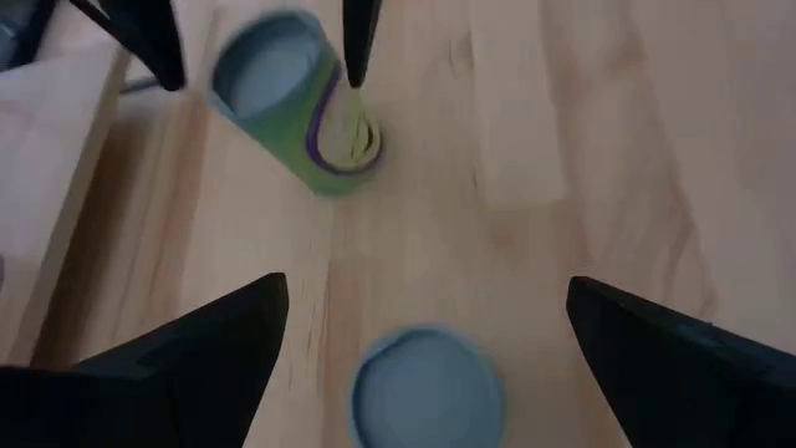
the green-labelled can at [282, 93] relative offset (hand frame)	left 2.4 in, up 2.0 in and forward 3.4 in
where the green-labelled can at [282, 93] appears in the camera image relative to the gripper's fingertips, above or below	above
